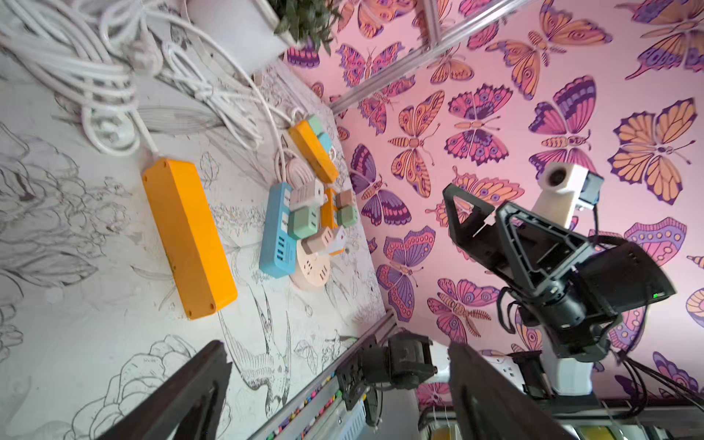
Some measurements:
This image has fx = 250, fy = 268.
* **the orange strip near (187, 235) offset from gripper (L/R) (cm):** left: 15.5
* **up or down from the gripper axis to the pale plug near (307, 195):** down
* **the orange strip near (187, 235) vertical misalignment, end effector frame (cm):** down: 4.2
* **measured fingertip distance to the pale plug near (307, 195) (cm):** 34.4
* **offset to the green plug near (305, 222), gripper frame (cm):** left: 5.7, down: 10.2 and forward: 28.9
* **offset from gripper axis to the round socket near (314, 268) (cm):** left: 4.8 and down: 19.3
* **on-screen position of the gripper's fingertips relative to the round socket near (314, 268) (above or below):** below
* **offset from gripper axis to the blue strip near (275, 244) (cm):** left: 9.8 and down: 11.9
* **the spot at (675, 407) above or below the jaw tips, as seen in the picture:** below
